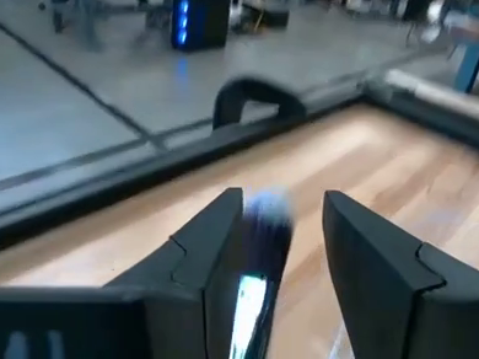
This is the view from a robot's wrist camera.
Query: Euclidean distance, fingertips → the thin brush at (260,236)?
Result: I'd put it at 13 mm.
